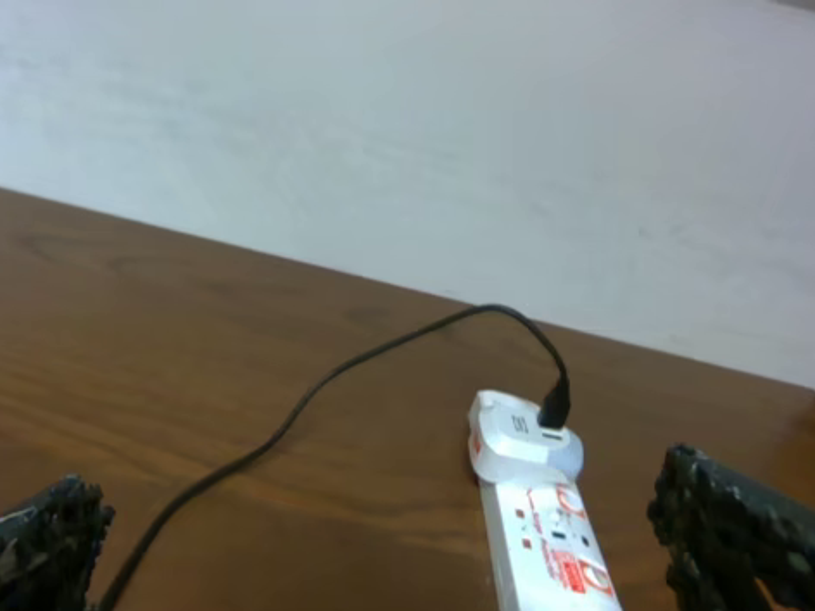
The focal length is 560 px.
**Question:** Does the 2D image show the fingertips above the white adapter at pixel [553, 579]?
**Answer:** Yes.

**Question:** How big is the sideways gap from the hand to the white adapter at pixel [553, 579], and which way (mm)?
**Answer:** Looks like 106 mm right.

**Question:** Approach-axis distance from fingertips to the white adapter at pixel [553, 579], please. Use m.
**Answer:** About 0.144 m along the axis.

